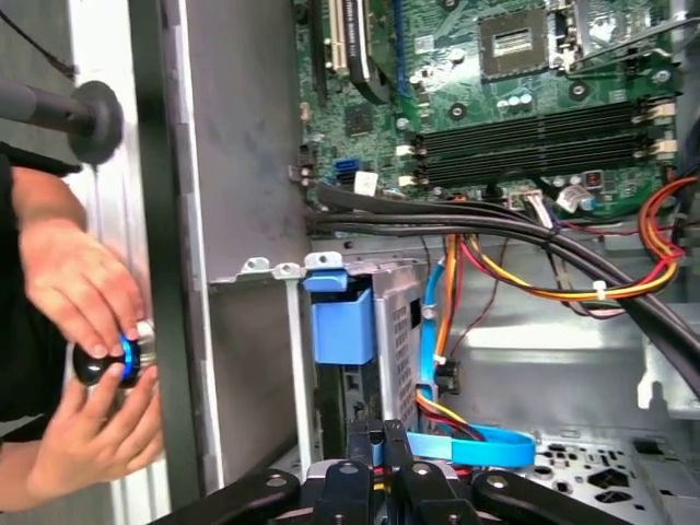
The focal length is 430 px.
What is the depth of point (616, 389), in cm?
28.3
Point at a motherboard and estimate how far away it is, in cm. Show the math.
Pixel: (497, 101)
Endpoints: (300, 105), (675, 110)
Size in pixels = √((675 − 300)² + (110 − 105)²) = 375 px
True size ≈ 24.2 cm
Depth = focal length × true size ÷ size in pixels = 430 × 24.2 ÷ 375 = 27.7 cm
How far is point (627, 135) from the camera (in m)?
0.256
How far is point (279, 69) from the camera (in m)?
0.318
